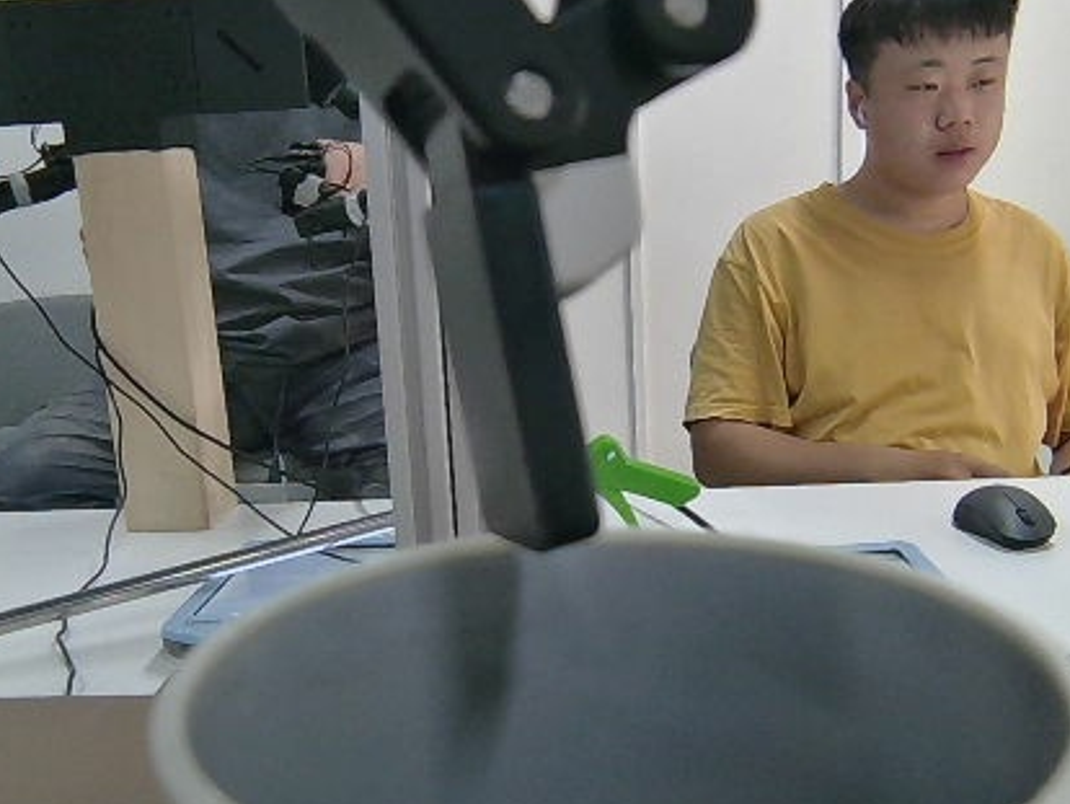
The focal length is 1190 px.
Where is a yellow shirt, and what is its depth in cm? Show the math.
Position in the image: (854, 329)
Edge pixels: (898, 444), (931, 232)
Size in the image = √((931 − 898)² + (444 − 232)²) = 215 px
Real size ≈ 28.1 cm
Distance from the camera = focal length × real size ÷ size in the image = 1190 × 28.1 ÷ 215 = 155.5 cm
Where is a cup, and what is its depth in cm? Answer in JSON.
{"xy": [618, 797], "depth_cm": 15.0}
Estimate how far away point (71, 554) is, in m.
1.216
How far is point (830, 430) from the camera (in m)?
1.561
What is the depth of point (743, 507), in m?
1.232
